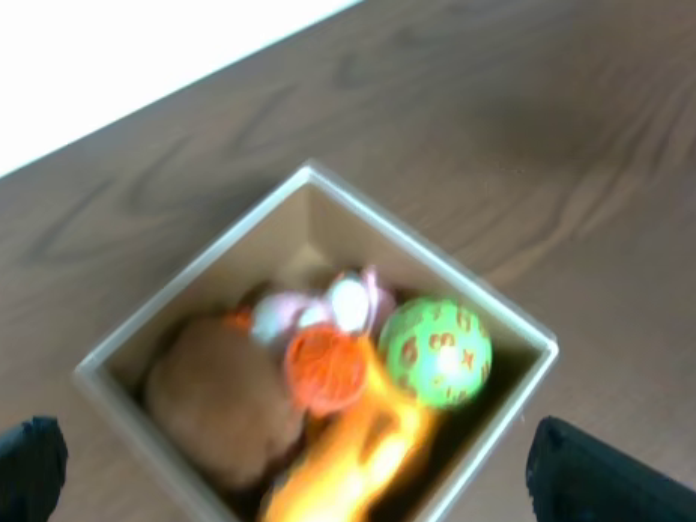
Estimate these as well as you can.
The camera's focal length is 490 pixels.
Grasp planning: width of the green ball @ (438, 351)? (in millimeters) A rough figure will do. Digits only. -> 63
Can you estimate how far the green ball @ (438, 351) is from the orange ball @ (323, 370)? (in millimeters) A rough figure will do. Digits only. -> 67
